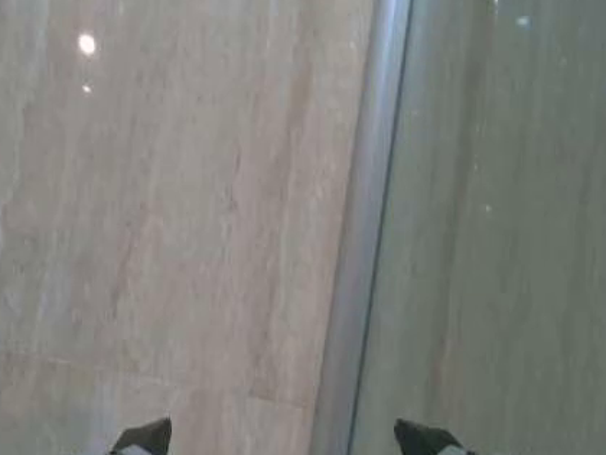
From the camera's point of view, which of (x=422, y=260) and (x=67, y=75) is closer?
(x=67, y=75)

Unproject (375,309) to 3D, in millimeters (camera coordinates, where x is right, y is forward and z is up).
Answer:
(84, 555, -73)

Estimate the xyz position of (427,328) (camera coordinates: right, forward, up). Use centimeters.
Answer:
(15.0, 57.7, -9.2)

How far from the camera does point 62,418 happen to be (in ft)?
1.448

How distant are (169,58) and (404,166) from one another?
29.0cm

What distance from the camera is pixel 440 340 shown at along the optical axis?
582mm

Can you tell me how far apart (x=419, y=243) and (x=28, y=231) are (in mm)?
435

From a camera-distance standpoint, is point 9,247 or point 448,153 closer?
point 9,247

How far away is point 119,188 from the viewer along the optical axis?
0.477 metres

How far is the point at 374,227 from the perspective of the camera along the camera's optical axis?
561mm

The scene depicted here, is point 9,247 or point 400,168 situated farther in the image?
point 400,168

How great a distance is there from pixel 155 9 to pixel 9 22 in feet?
0.470

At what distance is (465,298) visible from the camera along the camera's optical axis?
581mm

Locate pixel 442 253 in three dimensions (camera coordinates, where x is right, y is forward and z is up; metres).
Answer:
(0.168, 0.586, -0.024)

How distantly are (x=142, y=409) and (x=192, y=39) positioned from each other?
0.307m

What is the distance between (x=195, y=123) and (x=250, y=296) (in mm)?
157

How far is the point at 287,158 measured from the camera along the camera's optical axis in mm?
560

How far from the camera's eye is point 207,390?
0.504 m

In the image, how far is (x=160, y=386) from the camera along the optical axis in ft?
1.587

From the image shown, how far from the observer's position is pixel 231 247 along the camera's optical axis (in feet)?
1.723

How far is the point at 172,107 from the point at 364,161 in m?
0.231
